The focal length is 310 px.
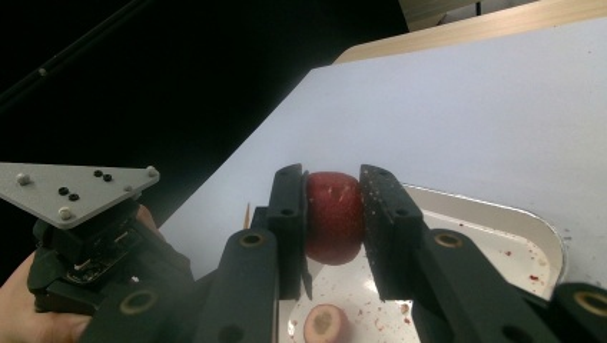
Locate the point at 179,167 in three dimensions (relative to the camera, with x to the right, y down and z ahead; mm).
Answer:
(-436, -11, 1098)

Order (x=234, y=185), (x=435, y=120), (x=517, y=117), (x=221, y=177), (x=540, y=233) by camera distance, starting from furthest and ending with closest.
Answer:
1. (x=221, y=177)
2. (x=234, y=185)
3. (x=435, y=120)
4. (x=517, y=117)
5. (x=540, y=233)

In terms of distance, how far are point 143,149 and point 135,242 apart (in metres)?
0.94

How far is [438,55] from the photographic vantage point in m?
0.38

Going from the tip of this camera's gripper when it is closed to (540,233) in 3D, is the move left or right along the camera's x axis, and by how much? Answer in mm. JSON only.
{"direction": "right", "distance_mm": 119}

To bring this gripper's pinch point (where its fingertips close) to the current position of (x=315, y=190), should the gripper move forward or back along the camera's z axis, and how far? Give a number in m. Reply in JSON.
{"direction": "back", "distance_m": 0.019}

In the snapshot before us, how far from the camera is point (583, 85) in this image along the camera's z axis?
0.753ft

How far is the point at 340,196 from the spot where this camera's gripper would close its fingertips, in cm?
2.0

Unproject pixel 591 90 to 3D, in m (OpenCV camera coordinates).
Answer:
(0.208, -0.058, 0.223)

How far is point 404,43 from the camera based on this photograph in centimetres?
50.0

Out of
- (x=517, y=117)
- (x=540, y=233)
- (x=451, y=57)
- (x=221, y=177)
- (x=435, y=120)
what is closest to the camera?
(x=540, y=233)

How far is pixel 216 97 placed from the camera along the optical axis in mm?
1130

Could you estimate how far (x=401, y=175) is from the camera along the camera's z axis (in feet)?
0.90

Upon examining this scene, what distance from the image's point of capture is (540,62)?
0.889ft

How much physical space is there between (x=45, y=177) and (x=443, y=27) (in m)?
0.51

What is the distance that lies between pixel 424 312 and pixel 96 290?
0.628ft

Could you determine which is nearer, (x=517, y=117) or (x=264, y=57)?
(x=517, y=117)

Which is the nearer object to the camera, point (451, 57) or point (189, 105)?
point (451, 57)

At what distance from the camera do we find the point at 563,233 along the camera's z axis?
0.17 meters

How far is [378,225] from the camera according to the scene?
3.18 inches

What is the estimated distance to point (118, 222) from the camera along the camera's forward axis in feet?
0.59

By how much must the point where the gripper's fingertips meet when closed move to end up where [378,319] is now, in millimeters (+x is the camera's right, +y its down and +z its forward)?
(38, 86, 81)

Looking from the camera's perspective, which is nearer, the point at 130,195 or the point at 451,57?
the point at 130,195

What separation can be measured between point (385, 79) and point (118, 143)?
36.56 inches

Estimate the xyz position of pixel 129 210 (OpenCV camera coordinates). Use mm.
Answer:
(-105, 24, 188)

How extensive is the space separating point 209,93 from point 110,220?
101.7 cm

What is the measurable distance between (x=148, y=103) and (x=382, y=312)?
1.06 m
